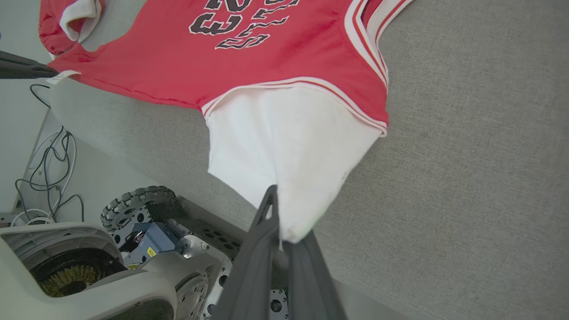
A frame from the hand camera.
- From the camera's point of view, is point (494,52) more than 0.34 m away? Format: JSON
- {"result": false}
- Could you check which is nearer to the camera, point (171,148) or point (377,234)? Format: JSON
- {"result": "point (377,234)"}
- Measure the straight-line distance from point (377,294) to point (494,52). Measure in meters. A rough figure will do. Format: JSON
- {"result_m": 0.26}
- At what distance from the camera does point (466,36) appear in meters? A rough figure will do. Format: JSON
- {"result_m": 0.21}
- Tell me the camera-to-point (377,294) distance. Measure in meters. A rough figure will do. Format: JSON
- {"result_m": 0.21}
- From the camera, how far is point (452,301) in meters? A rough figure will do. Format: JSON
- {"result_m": 0.19}
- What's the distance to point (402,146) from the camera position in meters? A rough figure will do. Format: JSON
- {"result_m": 0.21}
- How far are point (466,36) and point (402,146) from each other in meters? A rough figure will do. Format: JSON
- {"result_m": 0.13}
